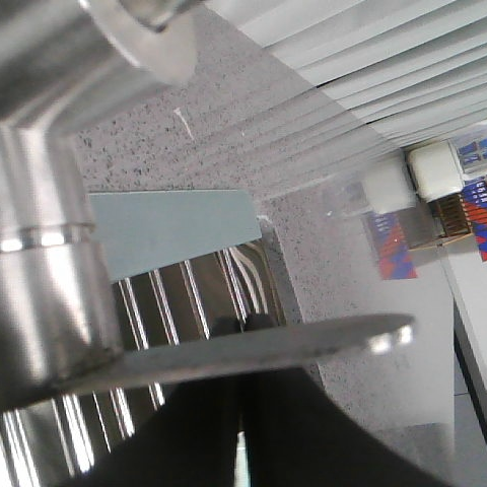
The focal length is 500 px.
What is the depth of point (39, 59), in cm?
8.3
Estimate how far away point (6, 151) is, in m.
0.096
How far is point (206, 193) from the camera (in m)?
0.303
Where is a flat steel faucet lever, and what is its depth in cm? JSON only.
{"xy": [336, 340], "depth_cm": 7.5}
